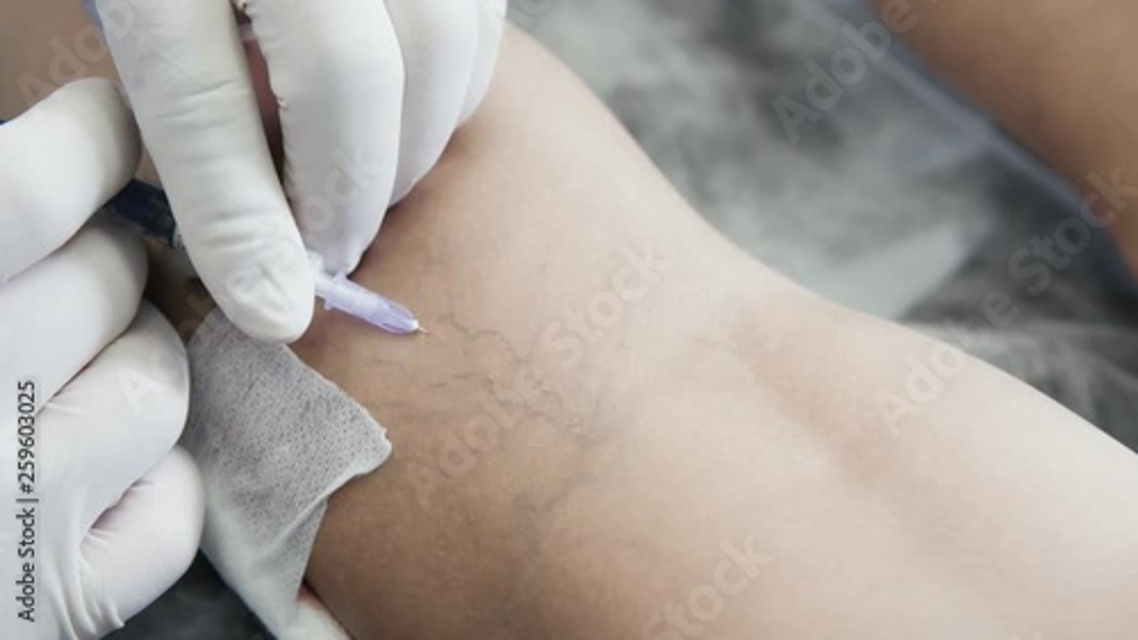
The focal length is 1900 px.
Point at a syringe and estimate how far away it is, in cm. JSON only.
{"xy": [328, 285], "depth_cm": 48.0}
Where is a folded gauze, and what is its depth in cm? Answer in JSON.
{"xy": [271, 468], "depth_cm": 47.6}
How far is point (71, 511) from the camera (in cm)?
45.5
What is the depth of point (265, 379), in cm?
47.9
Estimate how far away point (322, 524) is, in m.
0.476
